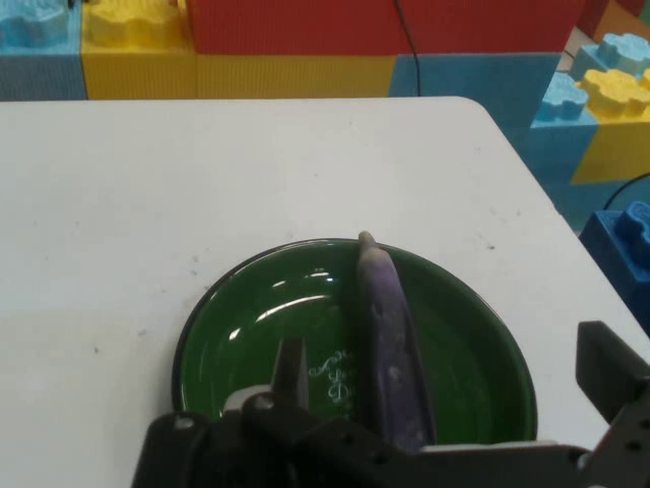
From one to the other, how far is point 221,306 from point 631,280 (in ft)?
2.366

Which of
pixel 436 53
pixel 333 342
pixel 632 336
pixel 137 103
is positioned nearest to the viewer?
pixel 333 342

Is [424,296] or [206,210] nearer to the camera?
[424,296]

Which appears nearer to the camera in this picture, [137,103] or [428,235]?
[428,235]

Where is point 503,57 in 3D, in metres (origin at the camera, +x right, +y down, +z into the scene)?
(0.286, -0.301, 1.000)

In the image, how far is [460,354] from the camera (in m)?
0.427

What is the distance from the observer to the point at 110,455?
35.1 cm

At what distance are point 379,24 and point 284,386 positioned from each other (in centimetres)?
83.5

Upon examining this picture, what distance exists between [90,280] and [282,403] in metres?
0.346

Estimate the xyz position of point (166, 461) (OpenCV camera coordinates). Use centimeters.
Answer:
(-2.8, 3.9, 11.0)

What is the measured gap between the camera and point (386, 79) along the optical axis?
966 millimetres

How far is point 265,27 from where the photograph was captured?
2.779ft

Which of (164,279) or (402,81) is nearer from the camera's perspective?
(164,279)

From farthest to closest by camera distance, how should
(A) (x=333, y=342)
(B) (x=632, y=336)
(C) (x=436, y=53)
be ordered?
(C) (x=436, y=53), (B) (x=632, y=336), (A) (x=333, y=342)

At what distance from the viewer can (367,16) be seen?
877mm

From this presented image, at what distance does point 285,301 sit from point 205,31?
0.526 metres

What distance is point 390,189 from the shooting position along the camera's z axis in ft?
1.839

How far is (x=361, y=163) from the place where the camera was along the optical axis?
582 mm

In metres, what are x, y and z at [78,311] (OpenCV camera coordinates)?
(-0.166, 0.046, 0.416)

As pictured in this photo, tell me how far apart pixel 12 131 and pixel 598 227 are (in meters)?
0.839

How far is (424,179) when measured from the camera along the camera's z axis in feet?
1.896

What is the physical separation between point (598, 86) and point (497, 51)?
350 millimetres

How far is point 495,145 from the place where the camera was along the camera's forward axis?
2.085 ft
